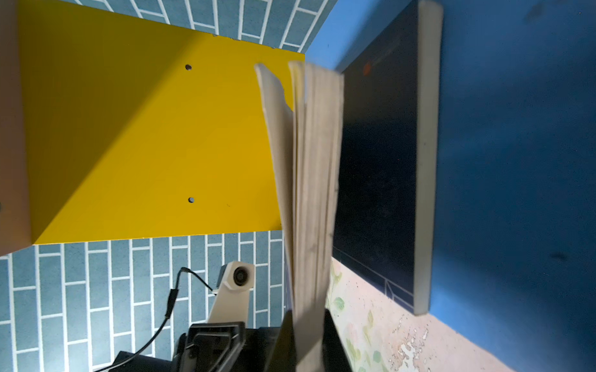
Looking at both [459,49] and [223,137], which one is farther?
[223,137]

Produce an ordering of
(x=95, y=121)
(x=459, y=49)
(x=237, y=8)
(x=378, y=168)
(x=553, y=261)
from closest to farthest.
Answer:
(x=553, y=261) → (x=459, y=49) → (x=378, y=168) → (x=95, y=121) → (x=237, y=8)

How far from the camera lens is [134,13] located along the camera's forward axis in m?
0.38

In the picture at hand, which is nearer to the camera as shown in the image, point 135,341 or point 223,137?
point 223,137

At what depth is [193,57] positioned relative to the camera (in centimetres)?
23.0

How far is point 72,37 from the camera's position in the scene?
0.20 m

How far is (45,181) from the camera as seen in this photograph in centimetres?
19.7

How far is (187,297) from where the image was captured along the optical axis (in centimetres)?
54.5

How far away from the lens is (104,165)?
0.690ft

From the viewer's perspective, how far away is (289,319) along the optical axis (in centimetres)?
8.3

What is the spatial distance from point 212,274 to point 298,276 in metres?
0.56

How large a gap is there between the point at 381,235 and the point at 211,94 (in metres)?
0.22

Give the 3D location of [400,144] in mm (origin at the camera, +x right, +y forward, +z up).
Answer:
(50, 105, 19)

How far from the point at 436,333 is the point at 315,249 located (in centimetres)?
27.5

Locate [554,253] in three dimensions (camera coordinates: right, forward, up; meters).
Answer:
(0.075, 0.061, -0.018)

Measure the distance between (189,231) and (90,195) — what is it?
0.295ft

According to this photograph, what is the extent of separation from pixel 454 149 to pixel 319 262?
7.2 centimetres

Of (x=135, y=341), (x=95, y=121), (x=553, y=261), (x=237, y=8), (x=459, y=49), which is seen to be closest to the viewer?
(x=553, y=261)

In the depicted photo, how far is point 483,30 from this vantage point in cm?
8.1

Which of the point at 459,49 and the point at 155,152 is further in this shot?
the point at 155,152

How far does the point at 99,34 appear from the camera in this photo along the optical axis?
0.21 metres

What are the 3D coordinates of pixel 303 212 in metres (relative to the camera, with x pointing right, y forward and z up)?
(0.002, 0.074, -0.009)

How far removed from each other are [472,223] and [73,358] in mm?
763
